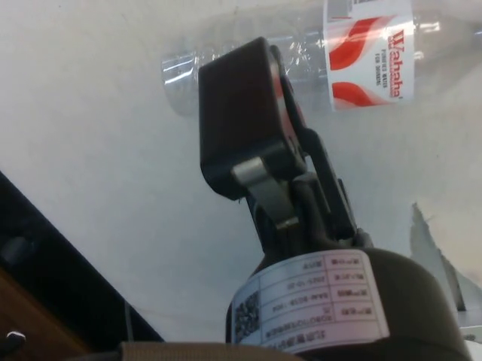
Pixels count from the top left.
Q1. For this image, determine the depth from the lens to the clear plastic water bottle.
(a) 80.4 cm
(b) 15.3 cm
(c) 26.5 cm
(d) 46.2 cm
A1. (c)

